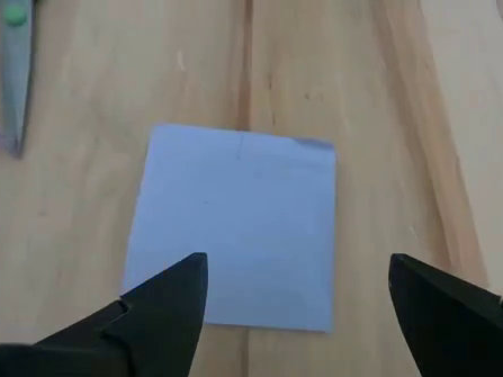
The green-handled scissors sits 168 mm from the gripper's fingertips.
